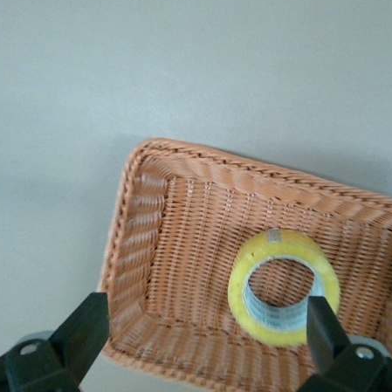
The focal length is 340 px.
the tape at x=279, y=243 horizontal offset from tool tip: 2.3in to the right
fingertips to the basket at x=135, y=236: 8.8in
